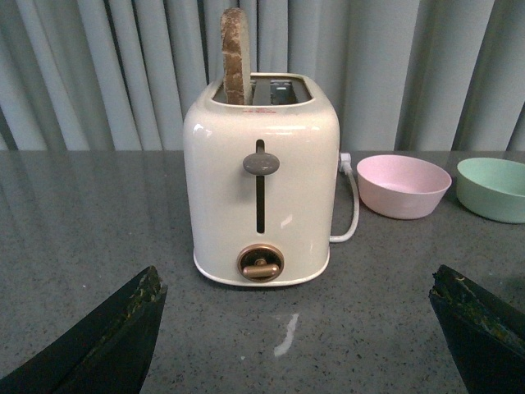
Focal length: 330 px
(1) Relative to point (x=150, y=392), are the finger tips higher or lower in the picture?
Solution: Higher
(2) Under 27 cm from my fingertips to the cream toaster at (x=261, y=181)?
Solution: Yes
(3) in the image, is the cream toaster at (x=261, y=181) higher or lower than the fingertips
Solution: Higher
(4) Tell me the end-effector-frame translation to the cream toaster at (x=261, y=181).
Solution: Left: 0.9 cm, down: 3.5 cm, forward: 13.2 cm
